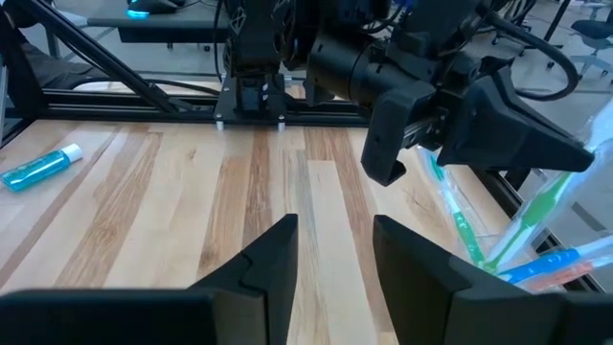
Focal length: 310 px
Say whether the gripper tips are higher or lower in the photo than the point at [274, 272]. Higher.
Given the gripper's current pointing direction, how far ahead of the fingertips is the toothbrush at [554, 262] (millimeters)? About 101 millimeters.
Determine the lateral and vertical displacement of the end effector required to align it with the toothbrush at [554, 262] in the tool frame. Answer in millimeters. Right: 179 millimeters and down: 91 millimeters.
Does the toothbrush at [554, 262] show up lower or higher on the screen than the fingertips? Lower.
